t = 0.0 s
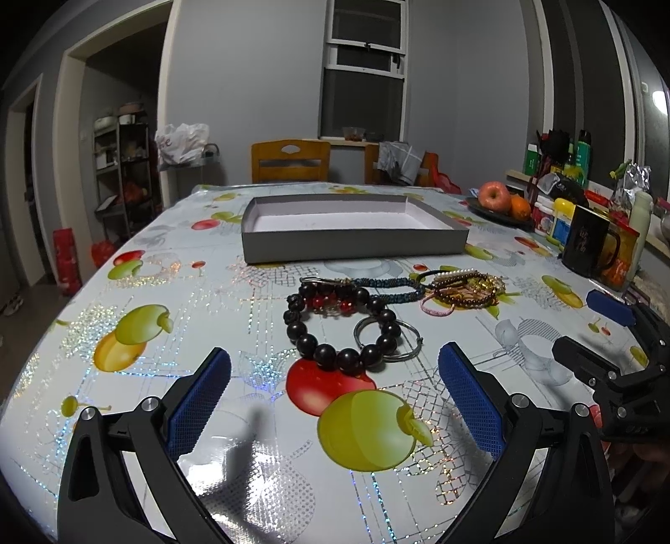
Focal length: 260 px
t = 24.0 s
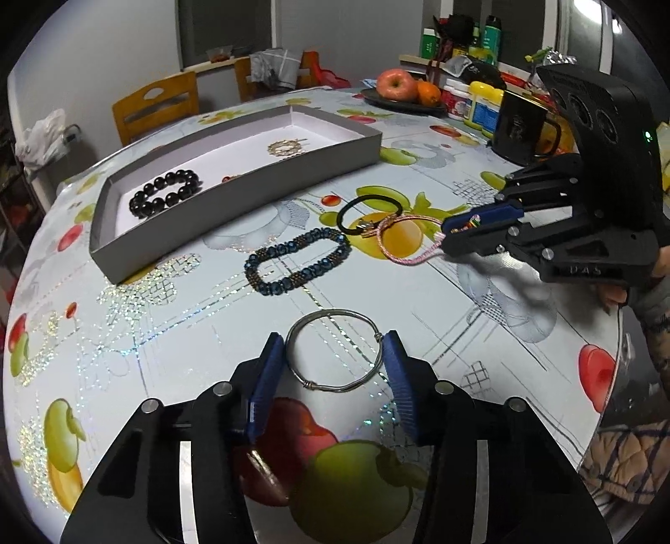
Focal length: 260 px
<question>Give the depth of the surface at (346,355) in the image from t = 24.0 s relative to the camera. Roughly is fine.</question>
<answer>13 centimetres.</answer>
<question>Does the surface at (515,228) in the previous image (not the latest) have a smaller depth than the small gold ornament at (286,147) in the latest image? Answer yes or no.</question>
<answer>No.</answer>
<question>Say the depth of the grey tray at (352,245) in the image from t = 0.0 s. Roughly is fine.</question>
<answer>29 centimetres.</answer>
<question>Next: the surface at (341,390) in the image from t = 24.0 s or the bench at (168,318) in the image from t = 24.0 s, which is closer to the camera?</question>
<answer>The surface at (341,390) in the image from t = 24.0 s.</answer>
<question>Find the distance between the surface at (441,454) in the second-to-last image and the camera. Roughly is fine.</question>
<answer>10 centimetres.</answer>
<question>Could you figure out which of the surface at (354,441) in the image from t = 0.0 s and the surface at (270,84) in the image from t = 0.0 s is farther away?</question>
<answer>The surface at (270,84) in the image from t = 0.0 s.</answer>
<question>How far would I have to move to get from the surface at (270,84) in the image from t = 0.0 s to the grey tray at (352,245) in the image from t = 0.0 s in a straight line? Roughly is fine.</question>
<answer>135 centimetres.</answer>
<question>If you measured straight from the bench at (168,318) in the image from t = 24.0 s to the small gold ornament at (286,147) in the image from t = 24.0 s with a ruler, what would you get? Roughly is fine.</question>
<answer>25 centimetres.</answer>
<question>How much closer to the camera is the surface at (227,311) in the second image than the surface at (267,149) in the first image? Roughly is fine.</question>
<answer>106 centimetres.</answer>
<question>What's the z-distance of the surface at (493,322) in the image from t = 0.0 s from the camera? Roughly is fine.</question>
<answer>20 centimetres.</answer>
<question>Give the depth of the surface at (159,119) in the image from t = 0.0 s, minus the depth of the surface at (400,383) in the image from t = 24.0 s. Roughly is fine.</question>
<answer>95 centimetres.</answer>
